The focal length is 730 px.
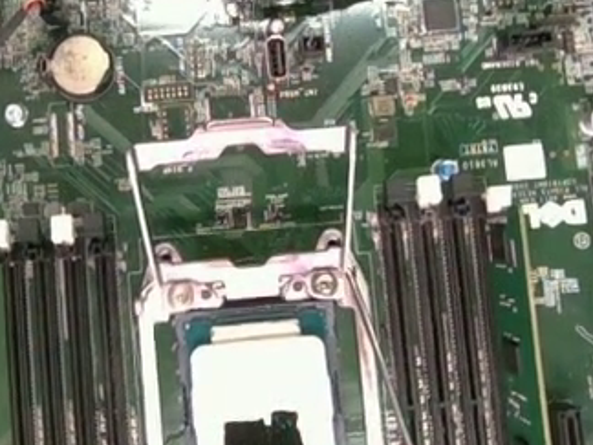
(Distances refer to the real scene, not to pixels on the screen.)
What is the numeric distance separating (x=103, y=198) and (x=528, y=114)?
0.14m

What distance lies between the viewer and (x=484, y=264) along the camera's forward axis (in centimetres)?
24.2

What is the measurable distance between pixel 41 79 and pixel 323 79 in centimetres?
9.6

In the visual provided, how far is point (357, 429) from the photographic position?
0.24 metres

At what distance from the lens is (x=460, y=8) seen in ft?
0.82

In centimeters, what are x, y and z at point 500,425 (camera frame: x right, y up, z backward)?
(6.4, -6.3, -24.2)

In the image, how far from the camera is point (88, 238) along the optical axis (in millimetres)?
226

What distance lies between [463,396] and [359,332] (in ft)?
0.13

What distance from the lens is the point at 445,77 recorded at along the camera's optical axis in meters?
0.25

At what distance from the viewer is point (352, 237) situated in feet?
0.80

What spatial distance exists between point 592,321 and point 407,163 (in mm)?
79

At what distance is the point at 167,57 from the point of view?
0.24 m

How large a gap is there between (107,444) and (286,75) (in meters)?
0.13

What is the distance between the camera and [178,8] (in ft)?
0.79

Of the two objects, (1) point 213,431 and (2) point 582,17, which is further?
(2) point 582,17

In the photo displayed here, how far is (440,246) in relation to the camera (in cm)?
24.3

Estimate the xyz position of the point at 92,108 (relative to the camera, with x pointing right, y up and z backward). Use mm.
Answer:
(-69, 38, -238)

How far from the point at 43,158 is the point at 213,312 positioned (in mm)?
77

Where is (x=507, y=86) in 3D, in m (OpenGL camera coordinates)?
(0.071, 0.046, -0.250)
